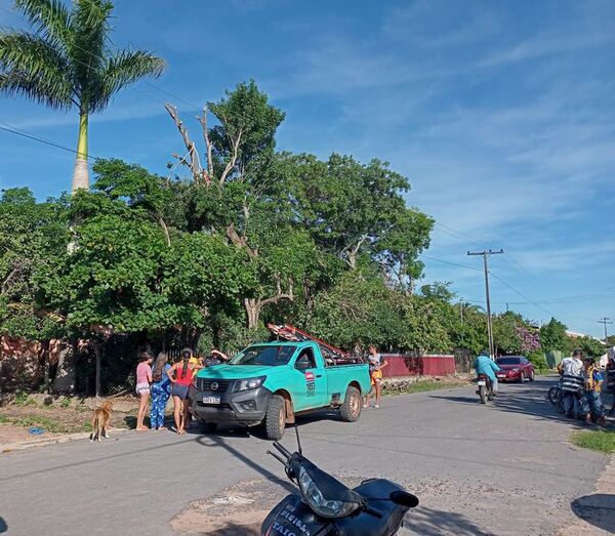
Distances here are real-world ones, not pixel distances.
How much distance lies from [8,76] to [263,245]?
1133 centimetres

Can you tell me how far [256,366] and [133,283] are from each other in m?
4.40

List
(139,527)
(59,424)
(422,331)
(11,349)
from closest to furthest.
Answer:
(139,527)
(59,424)
(11,349)
(422,331)

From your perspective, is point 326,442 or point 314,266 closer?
point 326,442

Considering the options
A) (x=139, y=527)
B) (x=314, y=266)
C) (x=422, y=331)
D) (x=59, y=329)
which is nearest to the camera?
(x=139, y=527)

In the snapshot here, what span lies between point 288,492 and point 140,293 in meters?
9.17

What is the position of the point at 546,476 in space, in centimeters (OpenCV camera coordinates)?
(341, 297, 862)

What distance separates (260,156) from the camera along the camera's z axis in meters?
39.2

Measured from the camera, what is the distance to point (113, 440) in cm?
1160

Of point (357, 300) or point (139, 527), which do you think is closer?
point (139, 527)

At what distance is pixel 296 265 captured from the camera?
908 inches

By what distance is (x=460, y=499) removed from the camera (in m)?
7.13

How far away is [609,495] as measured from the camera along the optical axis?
7512 millimetres

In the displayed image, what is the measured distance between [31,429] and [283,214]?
103ft

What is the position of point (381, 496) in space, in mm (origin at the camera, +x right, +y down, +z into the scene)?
(468, 1439, 3807)

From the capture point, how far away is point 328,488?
3.45 meters

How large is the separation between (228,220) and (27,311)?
971 centimetres

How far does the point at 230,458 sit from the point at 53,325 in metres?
8.96

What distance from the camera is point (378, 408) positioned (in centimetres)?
1848

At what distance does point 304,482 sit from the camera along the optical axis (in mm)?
3490

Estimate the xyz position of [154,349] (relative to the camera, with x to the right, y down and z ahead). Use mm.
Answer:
(-4713, 2522, 18594)

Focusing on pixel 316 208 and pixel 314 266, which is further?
pixel 316 208

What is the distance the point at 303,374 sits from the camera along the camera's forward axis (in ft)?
42.3
